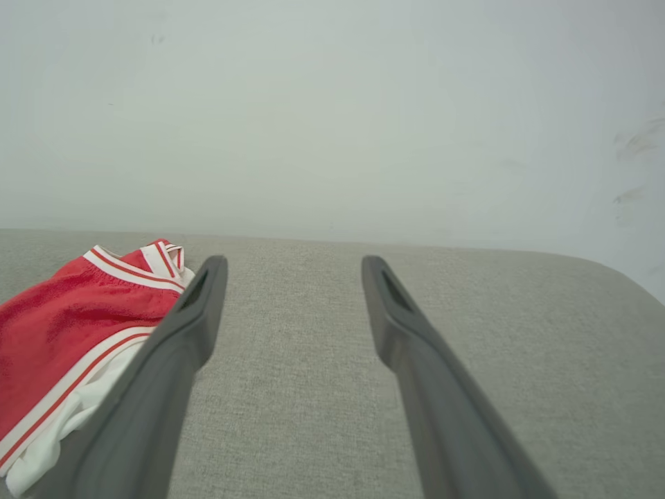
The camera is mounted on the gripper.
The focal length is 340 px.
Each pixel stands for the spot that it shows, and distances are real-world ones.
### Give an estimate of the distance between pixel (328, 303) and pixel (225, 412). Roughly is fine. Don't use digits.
Fourteen centimetres.

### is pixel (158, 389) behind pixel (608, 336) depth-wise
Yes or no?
No.

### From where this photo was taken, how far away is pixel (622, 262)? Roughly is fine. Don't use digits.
Sixty-five centimetres.

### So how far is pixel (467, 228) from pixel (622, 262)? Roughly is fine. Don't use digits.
Thirty centimetres.

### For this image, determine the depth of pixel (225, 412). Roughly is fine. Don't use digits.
Twenty-three centimetres.

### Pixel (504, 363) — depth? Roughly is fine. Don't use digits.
Twenty-nine centimetres.

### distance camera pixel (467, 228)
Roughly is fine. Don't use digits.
Sixty-two centimetres.

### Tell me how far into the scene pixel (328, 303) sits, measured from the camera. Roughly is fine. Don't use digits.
Thirty-four centimetres.

